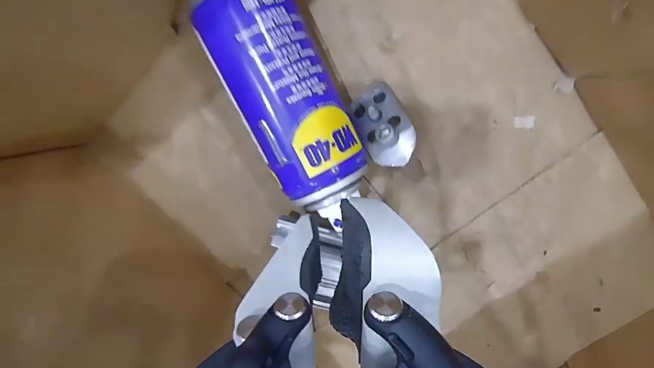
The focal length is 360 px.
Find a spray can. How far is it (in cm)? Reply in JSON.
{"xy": [255, 37], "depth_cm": 13.4}
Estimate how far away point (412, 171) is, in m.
0.187
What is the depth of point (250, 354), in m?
0.078
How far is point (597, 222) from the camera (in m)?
0.189
